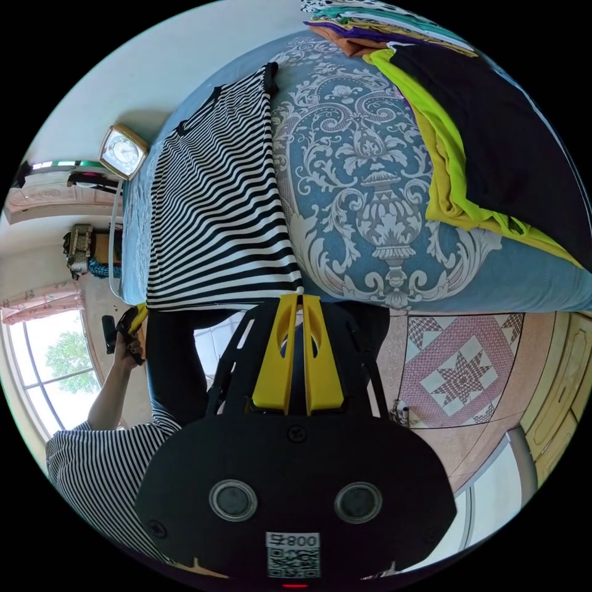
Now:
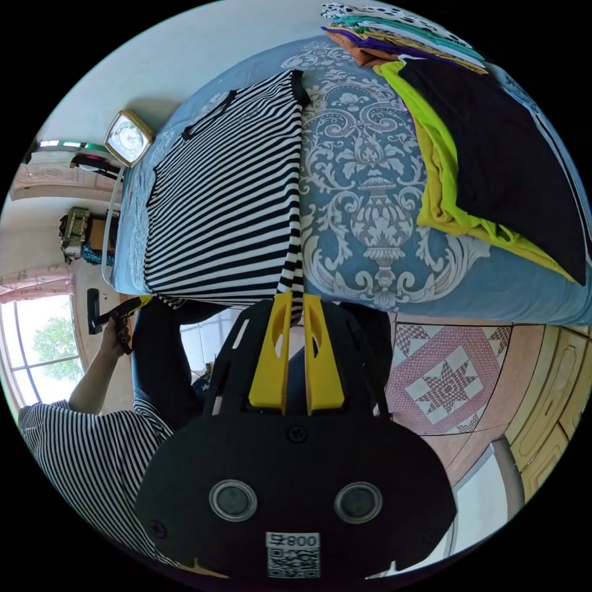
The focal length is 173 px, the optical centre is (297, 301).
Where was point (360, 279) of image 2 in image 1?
[370, 281]
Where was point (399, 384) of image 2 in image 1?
[414, 378]
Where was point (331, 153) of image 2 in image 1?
[329, 149]
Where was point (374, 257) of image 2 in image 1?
[384, 257]
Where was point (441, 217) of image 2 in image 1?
[451, 211]
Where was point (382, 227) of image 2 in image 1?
[390, 224]
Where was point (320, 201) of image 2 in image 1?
[323, 201]
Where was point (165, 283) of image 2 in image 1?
[171, 293]
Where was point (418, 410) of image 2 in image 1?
[434, 403]
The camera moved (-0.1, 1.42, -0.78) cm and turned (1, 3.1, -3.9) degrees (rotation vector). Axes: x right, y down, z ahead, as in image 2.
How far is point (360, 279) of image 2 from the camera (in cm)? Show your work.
Same point in image 1: (370, 281)
Lens distortion: small
Without the rotation = (370, 281) rotated by (-1, -3.1, 3.9) degrees = (360, 289)
Shift in y = 289 - 279 = 10 px
Pixels from centre = 289 - 301 = -12 px
Depth = (focal length * move down - pixels from centre * move ahead) / shift = (173 * 1.42 - (-12) * (-0.78)) / 10 = (245.66 - 9.36) / 10 = 236.3 / 10 = 23.6 cm
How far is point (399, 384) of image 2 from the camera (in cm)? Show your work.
Same point in image 1: (414, 378)
Lens distortion: too large to triangulate
Depth: about 85.0 cm
